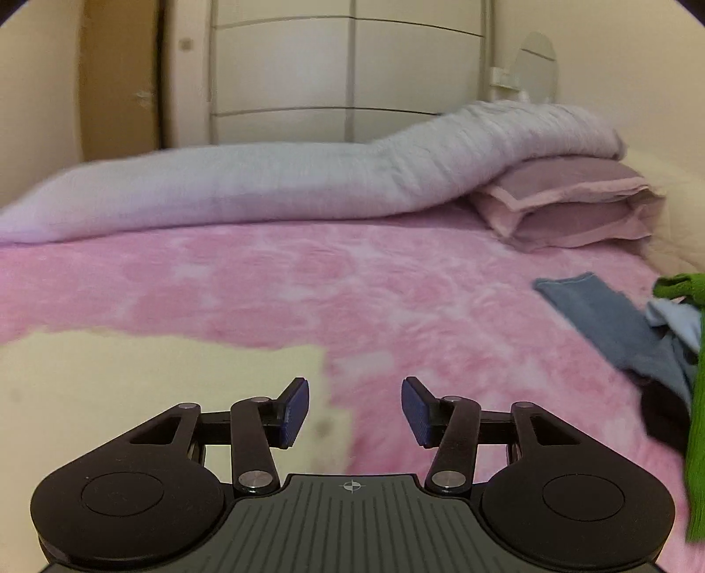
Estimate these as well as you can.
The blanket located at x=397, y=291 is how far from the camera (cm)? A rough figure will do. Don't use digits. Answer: Thirty-nine centimetres
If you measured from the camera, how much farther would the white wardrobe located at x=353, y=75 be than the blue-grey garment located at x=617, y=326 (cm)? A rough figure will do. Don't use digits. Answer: One hundred twelve centimetres
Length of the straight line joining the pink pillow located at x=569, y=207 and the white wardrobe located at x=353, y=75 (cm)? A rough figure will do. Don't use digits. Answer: One hundred forty-four centimetres
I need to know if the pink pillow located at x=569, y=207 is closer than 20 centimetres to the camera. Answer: No
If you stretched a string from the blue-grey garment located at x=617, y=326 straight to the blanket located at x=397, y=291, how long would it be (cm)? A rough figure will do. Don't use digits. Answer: Thirty centimetres
